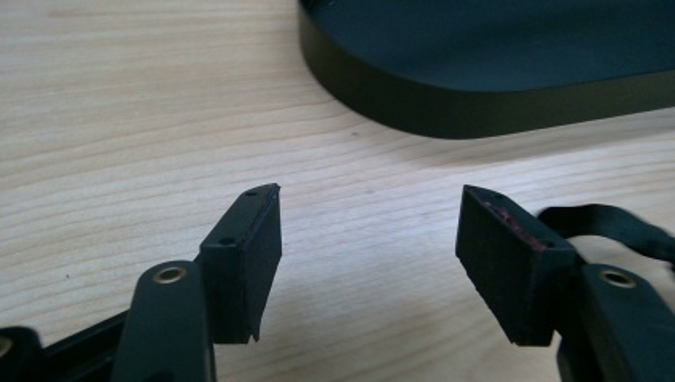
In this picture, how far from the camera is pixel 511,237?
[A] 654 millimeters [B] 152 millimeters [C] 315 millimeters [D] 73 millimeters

[D] 73 millimeters

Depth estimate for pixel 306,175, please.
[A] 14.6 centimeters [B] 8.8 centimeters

[A] 14.6 centimeters

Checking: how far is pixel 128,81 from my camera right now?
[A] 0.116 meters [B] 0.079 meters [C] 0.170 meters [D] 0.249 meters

[C] 0.170 meters

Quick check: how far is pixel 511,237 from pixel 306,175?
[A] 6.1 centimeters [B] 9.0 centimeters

[B] 9.0 centimeters

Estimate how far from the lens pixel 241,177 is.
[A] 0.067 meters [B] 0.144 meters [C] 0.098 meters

[B] 0.144 meters

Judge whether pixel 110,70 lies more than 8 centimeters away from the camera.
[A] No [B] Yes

[B] Yes

